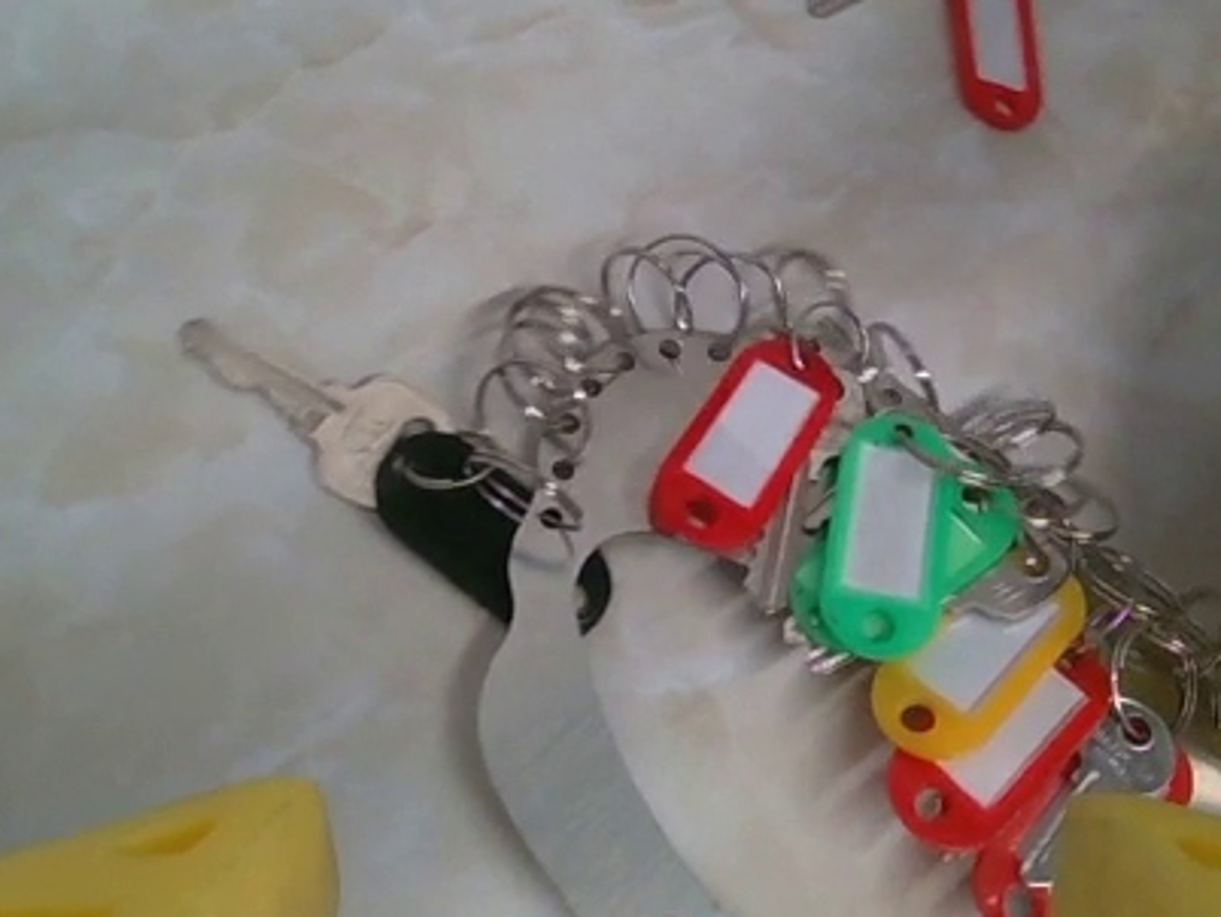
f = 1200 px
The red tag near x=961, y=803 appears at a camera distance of 8.0in.
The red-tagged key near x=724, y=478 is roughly 0.8in across.
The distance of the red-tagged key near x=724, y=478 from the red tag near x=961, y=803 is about 2.8in.
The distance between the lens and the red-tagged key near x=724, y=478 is 8.7in.
